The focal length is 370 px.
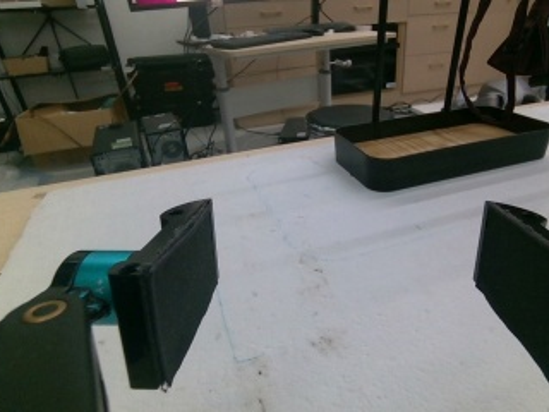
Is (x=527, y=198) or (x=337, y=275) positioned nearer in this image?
(x=337, y=275)

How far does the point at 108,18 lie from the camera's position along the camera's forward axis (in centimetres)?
279.3

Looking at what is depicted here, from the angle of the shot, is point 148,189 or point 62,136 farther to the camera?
point 62,136

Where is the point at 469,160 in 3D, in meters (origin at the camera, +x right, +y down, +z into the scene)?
(0.181, -0.042, 0.330)

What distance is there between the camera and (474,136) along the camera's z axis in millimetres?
391

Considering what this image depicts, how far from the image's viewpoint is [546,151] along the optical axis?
370 mm

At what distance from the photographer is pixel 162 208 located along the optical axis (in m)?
0.338

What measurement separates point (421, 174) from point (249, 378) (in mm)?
234

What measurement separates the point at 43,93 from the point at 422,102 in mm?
2906

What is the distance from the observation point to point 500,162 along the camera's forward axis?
1.118 ft

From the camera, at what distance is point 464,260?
9.14 inches

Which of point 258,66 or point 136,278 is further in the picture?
point 258,66

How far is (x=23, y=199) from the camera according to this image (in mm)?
407

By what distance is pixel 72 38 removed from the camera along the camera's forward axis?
2.865 metres

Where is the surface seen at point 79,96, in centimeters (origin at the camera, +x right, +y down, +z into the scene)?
(-144.0, -81.1, 291.2)

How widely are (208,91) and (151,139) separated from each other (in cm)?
110.1

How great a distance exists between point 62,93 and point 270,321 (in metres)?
3.238

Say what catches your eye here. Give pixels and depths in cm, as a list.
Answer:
- tray (446,155): 32.1 cm
